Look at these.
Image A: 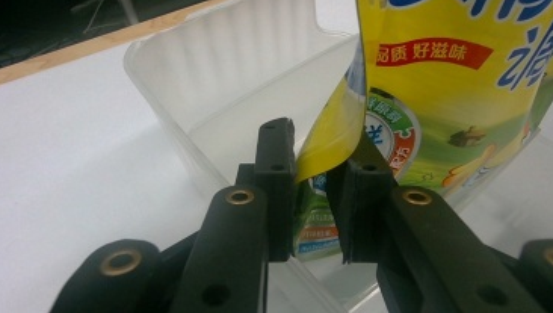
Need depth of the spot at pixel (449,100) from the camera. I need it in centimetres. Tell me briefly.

It's roughly 8.2 centimetres from the lens.

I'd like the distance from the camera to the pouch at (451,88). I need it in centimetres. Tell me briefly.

Close to 8.0 centimetres.

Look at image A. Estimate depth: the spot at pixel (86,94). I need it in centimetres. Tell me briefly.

Maybe 28.9 centimetres.

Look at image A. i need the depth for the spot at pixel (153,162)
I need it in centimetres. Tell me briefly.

23.6 centimetres.

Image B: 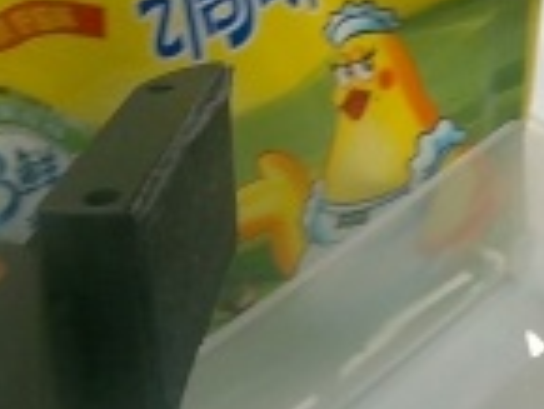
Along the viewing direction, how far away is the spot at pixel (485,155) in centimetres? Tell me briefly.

Close to 18.2 centimetres.

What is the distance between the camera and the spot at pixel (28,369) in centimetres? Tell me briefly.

6.5 centimetres, roughly.

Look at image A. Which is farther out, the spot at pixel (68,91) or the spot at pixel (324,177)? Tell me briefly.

The farther one is the spot at pixel (68,91).

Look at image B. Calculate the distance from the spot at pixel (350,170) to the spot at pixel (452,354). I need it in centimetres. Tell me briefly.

7.8 centimetres

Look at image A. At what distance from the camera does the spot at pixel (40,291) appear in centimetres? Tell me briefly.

Depth: 17.9 centimetres.

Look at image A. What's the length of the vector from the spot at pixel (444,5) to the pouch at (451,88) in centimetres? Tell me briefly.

approx 2.1 centimetres

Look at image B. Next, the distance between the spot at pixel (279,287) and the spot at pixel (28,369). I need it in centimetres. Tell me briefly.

About 11.4 centimetres apart.

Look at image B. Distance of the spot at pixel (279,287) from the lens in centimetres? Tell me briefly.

Roughly 17.7 centimetres.

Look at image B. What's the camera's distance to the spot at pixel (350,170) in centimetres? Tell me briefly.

About 16.4 centimetres.

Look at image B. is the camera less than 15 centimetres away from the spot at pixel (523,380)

No.

